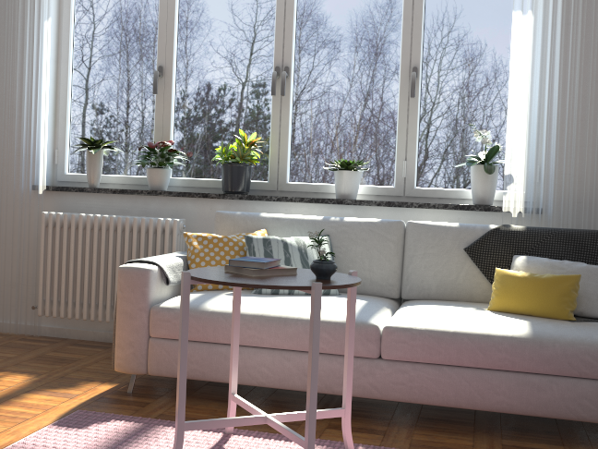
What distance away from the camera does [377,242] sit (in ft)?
13.8

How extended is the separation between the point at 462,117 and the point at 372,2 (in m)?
0.86

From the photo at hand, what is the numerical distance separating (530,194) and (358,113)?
1.12m

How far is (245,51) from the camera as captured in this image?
4.99 m

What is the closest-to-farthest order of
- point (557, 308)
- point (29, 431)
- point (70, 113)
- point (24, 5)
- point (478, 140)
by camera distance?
point (29, 431)
point (557, 308)
point (478, 140)
point (24, 5)
point (70, 113)

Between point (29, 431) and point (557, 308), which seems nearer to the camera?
point (29, 431)

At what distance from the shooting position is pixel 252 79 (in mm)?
4984

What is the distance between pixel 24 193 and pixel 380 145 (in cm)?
219

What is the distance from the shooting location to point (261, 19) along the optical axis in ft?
16.3

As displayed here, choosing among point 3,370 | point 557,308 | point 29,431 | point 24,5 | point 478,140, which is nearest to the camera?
point 29,431

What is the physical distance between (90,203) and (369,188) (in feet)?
5.57

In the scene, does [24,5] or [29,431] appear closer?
[29,431]

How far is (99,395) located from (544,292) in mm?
2045

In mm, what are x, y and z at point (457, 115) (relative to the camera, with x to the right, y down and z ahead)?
(908, -629, 4721)

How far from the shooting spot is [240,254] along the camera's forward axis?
13.6 feet

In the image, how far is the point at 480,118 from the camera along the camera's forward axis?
15.4 feet

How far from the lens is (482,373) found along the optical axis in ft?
11.1

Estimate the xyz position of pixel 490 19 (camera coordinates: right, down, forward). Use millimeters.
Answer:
(1086, -1161, 4662)

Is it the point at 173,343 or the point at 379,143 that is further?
the point at 379,143

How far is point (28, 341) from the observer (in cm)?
487

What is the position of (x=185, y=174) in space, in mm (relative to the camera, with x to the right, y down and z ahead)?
(-709, -316, 5101)

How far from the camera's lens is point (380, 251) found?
420 cm

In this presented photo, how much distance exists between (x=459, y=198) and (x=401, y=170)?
1.19ft
